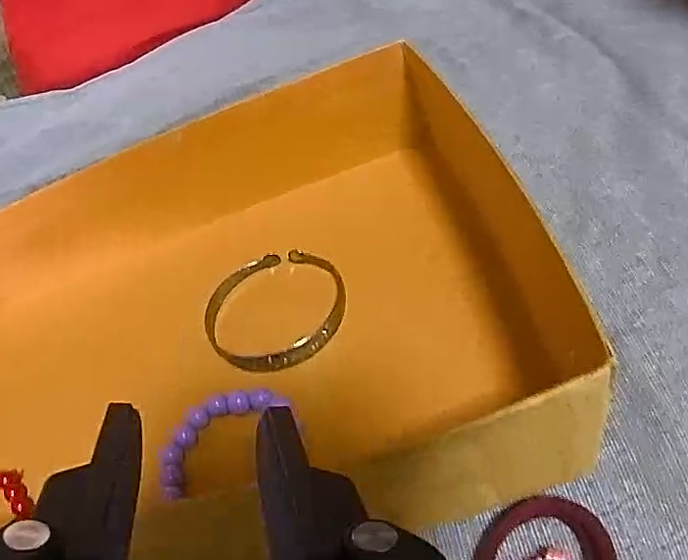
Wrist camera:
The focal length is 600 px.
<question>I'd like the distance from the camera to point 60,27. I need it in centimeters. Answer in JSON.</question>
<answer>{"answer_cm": 64.3}</answer>
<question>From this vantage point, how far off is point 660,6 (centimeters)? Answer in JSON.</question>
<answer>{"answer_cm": 34.1}</answer>
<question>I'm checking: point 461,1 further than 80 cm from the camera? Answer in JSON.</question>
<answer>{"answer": false}</answer>
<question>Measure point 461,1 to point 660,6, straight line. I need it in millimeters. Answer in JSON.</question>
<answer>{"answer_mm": 149}</answer>
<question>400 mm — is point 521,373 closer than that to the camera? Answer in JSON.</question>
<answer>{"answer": true}</answer>
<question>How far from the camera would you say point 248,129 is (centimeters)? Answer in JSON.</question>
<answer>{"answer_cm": 28.9}</answer>
